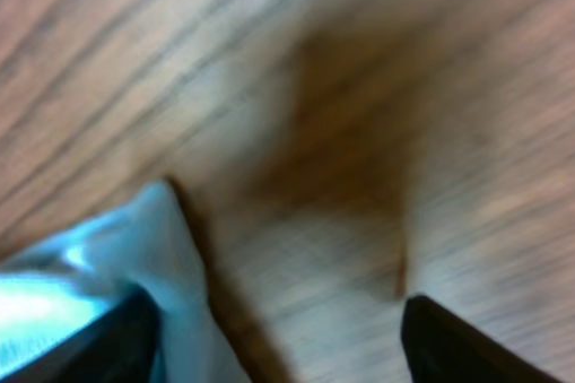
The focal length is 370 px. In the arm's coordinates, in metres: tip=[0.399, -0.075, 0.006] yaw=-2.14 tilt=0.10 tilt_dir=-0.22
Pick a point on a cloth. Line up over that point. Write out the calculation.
Cloth: at (2, 313)
Spot straight below the gripper: (280, 287)
Offset right in the picture ≈ -0.084 m
Offset up in the picture ≈ -0.011 m
Picture right, in the arm's axes = (cos(yaw), sin(yaw)) = (cos(-2.14), sin(-2.14)) = (-0.539, -0.842)
Picture up, in the arm's axes = (-sin(yaw), cos(yaw)) = (0.842, -0.539)
Move = offset right · picture right + offset up · picture up = -0.084 · (-0.539, -0.842) + (-0.011) · (0.842, -0.539) = (0.036, 0.077) m
Goal = tip + move = (0.399, -0.075) + (0.036, 0.077) = (0.435, 0.002) m
Length of the move = √(0.036² + 0.077²) = 0.085 m
Lined up before the move (within 0.02 m)? 0.085 ≥ 0.02, so no
